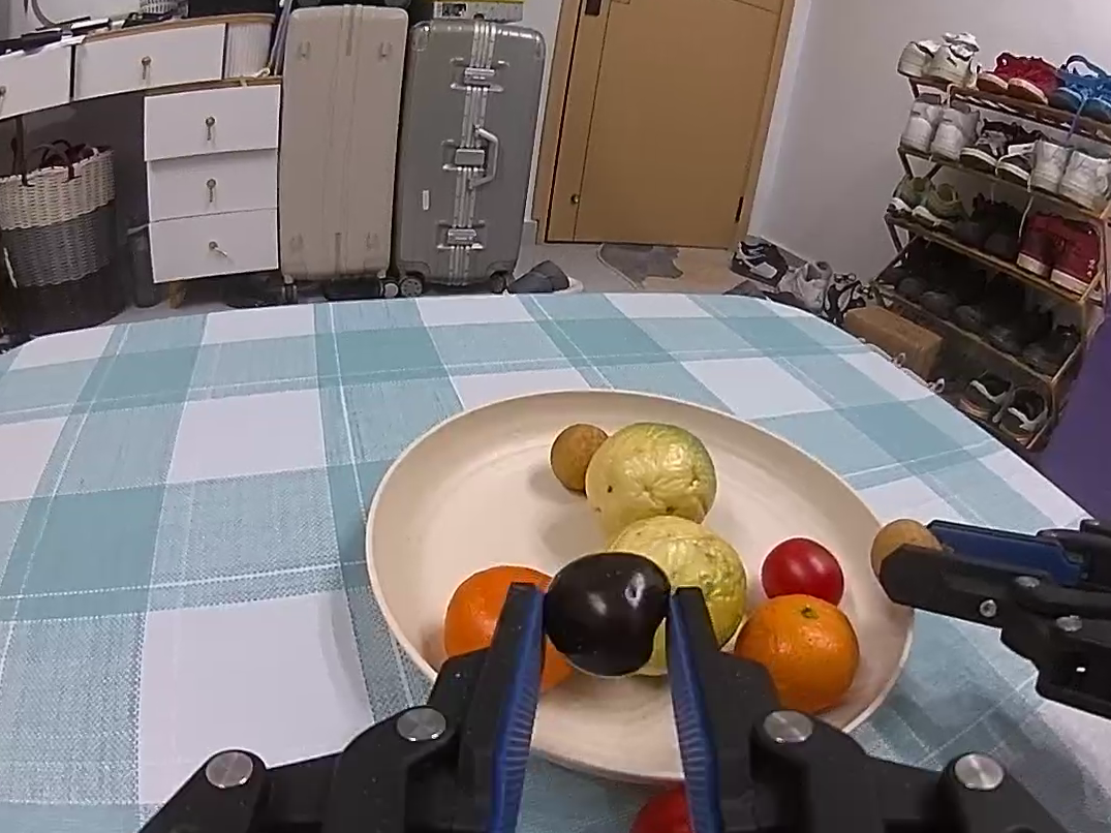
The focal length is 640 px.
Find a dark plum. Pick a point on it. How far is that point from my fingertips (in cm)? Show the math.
Where the fingertips would meet: at (603, 604), depth: about 13.1 cm
Dark plum: at (605, 612), depth: about 11.7 cm
Ahead = object depth - fingertip depth = 11.7 - 13.1 = -1.4 cm
Right of the fingertips: about 0.0 cm
Down from the fingertips: about -0.2 cm
Distance = sqrt(ahead^2 + right^2 + down^2) = sqrt((-1.4)^2 + 0.0^2 + (-0.2)^2) = 1.4 cm
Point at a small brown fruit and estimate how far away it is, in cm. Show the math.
Position in the image: (577, 448)
Edges: (561, 483), (587, 424)
Span in pixels = sqrt((587 - 561)^2 + (483 - 424)^2) = 64 px
True span: about 3.0 cm
Depth = focal length * true span / span in pixels = 640 * 3.0 / 64 = 30.0 cm
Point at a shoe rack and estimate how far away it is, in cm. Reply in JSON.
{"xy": [1005, 204], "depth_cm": 160.5}
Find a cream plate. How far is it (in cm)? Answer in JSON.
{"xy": [457, 515], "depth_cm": 26.1}
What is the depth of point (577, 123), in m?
2.181
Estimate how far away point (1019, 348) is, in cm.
157.3
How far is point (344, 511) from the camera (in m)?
0.259
